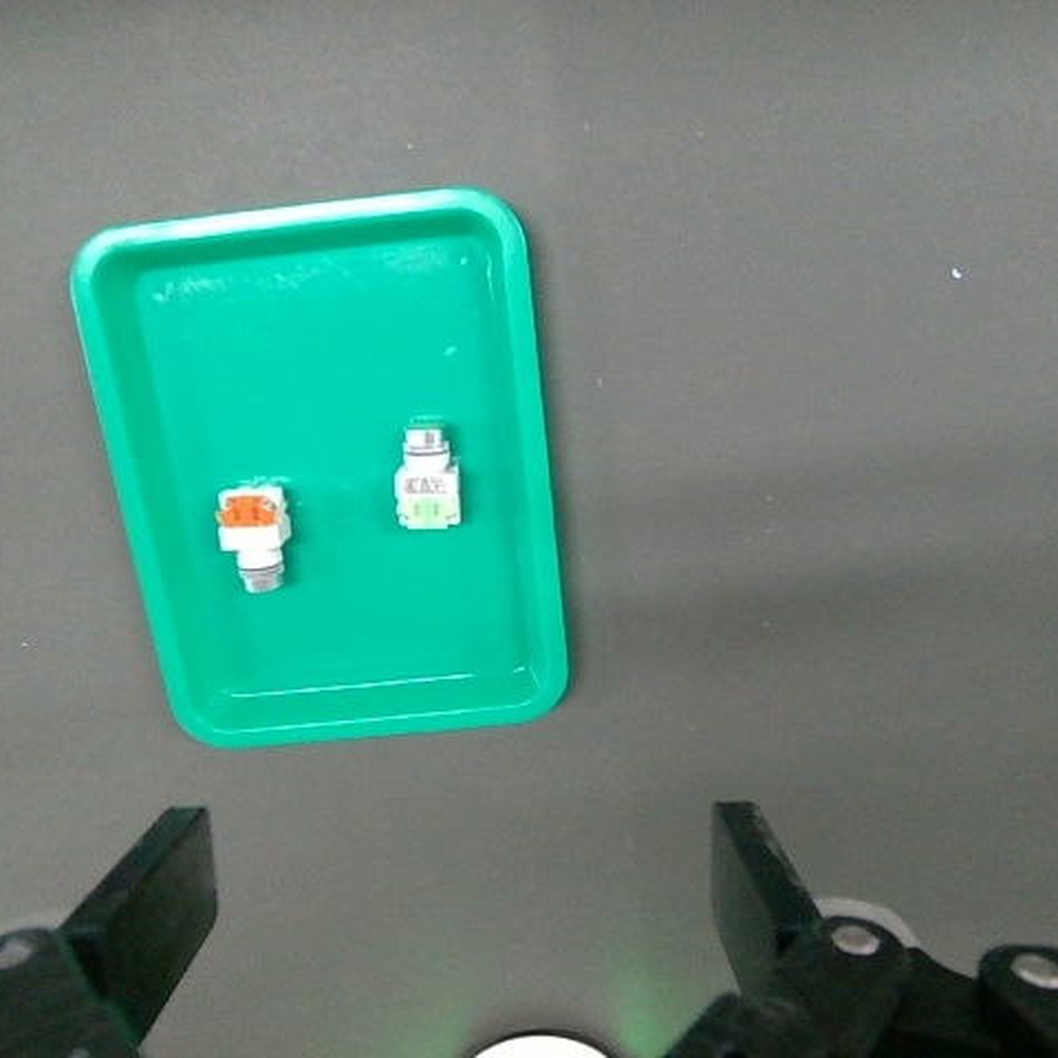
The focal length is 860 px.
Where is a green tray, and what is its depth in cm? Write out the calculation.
Pixel: (327, 289)
Edge pixels: (292, 208), (353, 736)
Span in the image = √((353 - 292)² + (736 - 208)²) = 532 px
Physical span ≈ 32.9 cm
Distance from the camera = focal length × physical span / span in the image = 860 × 32.9 / 532 = 53.2 cm
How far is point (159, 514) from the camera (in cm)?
53.3
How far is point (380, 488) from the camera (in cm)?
54.7
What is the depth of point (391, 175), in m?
0.49
